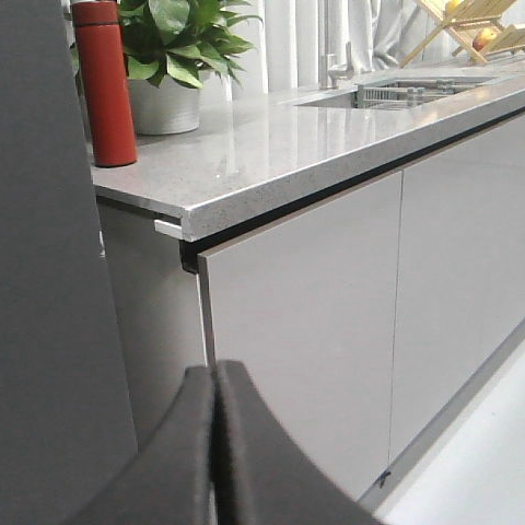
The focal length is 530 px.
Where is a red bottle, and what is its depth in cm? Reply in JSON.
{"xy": [96, 27], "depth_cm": 74.3}
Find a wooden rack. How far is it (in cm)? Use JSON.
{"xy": [464, 21], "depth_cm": 186.6}
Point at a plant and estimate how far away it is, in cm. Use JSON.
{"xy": [179, 38], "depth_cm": 94.4}
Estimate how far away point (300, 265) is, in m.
0.791
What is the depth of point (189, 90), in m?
1.047
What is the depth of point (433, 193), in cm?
104.4
